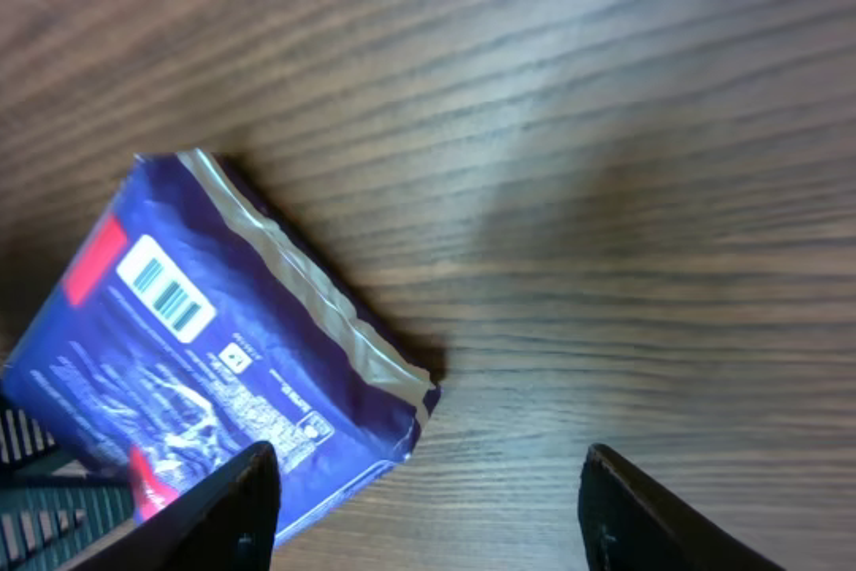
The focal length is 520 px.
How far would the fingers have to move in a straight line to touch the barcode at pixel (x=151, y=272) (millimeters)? It measures 114 millimeters.
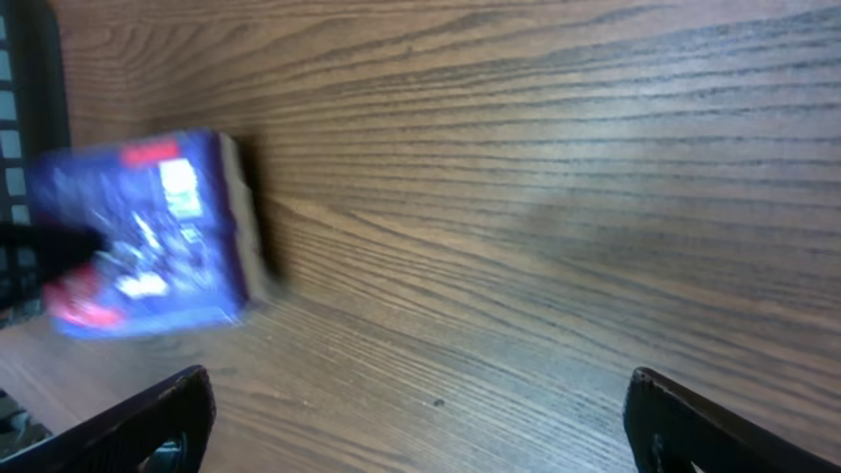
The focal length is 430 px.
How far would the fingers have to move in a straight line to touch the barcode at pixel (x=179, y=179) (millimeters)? It measures 244 millimeters.
